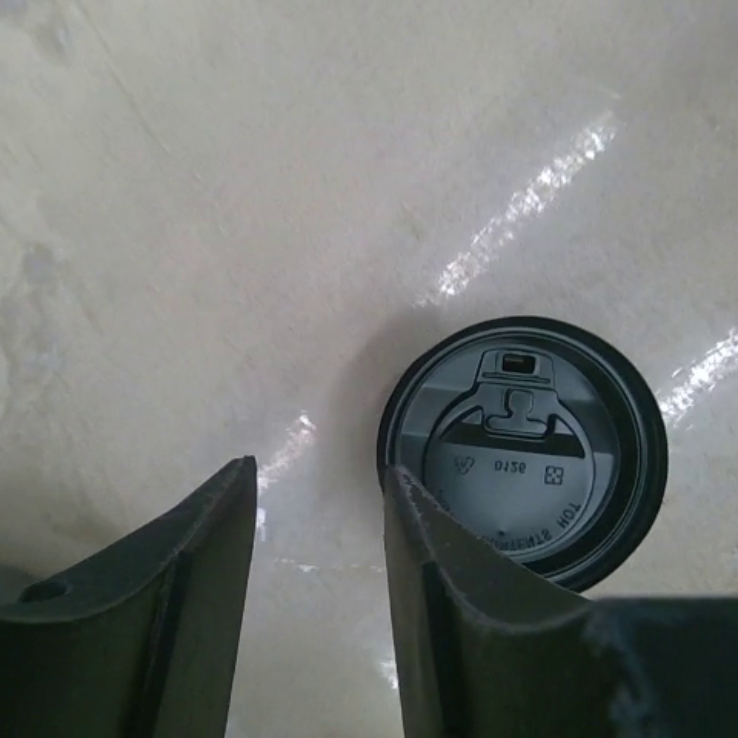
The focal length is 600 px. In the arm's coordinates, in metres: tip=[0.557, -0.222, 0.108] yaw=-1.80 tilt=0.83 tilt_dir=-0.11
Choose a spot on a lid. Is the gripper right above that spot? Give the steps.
Lid: pixel (523, 422)
Where the gripper would land: (354, 433)
Offset right in the image ~ 0.060 m
Offset up in the image ~ 0.007 m
Image right, in the arm's axes = (cos(yaw), sin(yaw)) = (cos(-1.80), sin(-1.80)) = (-0.227, -0.974)
Image up, in the arm's axes = (-sin(yaw), cos(yaw)) = (0.974, -0.227)
Move = offset right * image right + offset up * image up = 0.060 * (-0.227, -0.974) + 0.007 * (0.974, -0.227) = (-0.007, -0.060) m
Target = tip + move = (0.557, -0.222) + (-0.007, -0.060) = (0.550, -0.282) m
Distance to move = sqrt((-0.007)**2 + (-0.060)**2) = 0.060 m
Lined up (within 0.02 m)? 0.060 >= 0.02, so no
